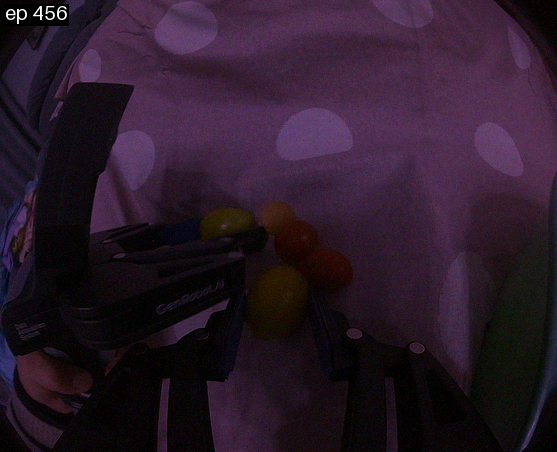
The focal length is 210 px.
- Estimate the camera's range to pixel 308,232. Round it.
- 14 cm
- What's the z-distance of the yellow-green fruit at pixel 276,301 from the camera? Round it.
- 11 cm
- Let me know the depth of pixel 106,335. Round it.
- 5 cm
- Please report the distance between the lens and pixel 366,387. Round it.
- 5 cm
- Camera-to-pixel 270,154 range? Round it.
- 18 cm
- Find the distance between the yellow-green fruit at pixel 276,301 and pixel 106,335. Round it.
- 8 cm
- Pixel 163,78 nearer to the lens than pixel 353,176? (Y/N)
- N
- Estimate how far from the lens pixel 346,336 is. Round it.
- 7 cm
